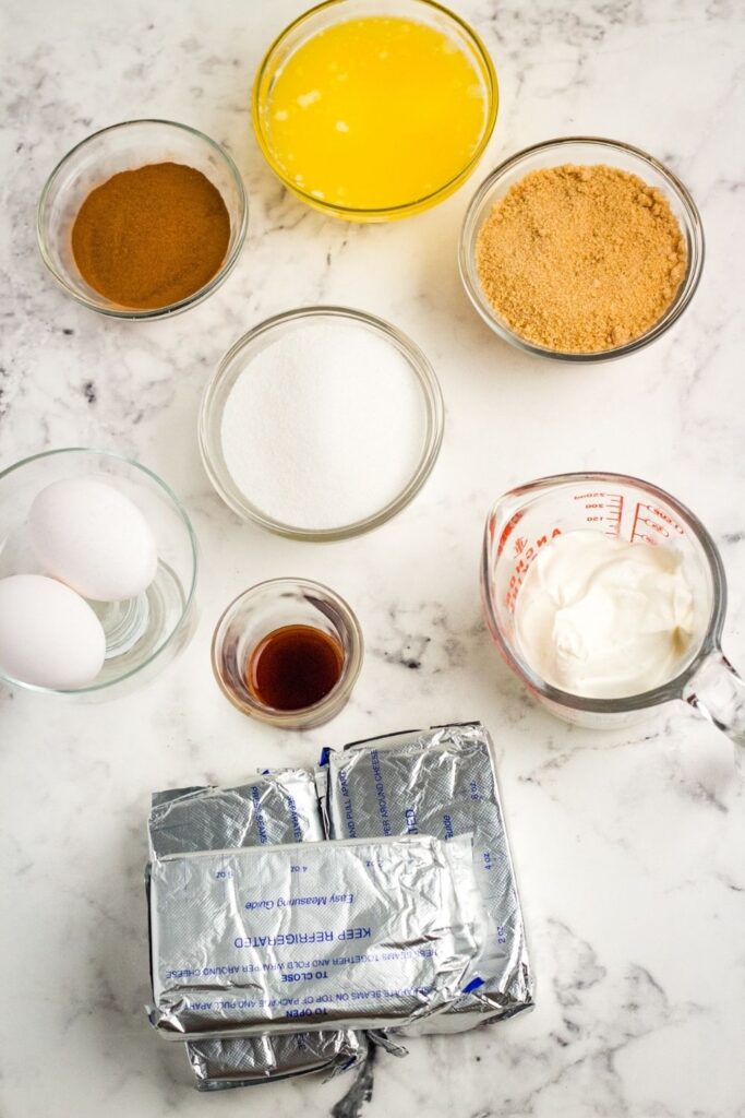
So how far away from us is the glass bowl of graham cracker crumbs at pixel (583,248) in this picture? Give it in mm. Answer in a sentence.
Along the camera's viewing axis, the glass bowl of graham cracker crumbs at pixel (583,248) is 651 mm out.
Between the foil-wrapped cream cheese block at pixel (311,935) and the clear glass bowl at pixel (583,156), what's closest to the camera? Answer in a sentence.
The nearer to the camera, of the foil-wrapped cream cheese block at pixel (311,935) and the clear glass bowl at pixel (583,156), is the foil-wrapped cream cheese block.
How distant is the small glass bowl of cinnamon at pixel (159,178) from the clear glass bowl at pixel (583,156)? Give it in mm. Answer in a sentence.
The 3D distance between the clear glass bowl at pixel (583,156) and the small glass bowl of cinnamon at pixel (159,178) comes to 171 mm.
